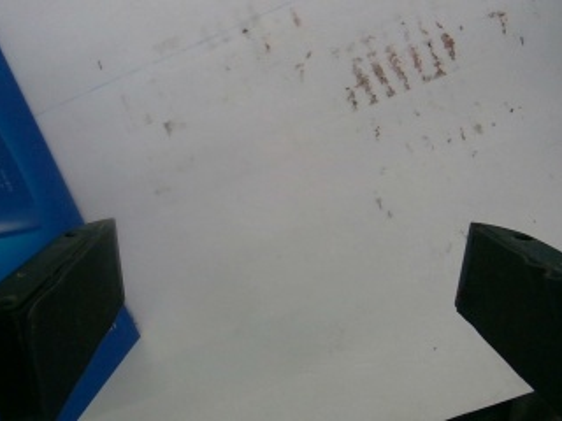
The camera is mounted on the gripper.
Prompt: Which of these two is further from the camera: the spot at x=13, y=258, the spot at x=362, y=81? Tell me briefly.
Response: The spot at x=362, y=81.

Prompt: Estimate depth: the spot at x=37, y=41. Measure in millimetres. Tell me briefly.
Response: Approximately 229 millimeters.

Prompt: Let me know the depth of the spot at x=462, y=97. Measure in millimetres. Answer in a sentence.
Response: It's 246 millimeters away.

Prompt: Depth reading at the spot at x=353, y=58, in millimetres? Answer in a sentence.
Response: It's 240 millimeters away.

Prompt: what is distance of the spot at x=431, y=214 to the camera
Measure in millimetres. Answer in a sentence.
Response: It's roughly 254 millimeters from the lens.

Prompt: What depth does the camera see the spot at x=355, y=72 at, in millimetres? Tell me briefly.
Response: 241 millimeters, roughly.

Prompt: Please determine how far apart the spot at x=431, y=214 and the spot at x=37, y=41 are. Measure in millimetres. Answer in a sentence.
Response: They're about 276 millimeters apart.

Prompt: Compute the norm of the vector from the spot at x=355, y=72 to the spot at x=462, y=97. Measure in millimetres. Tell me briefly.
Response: approx 68 millimeters

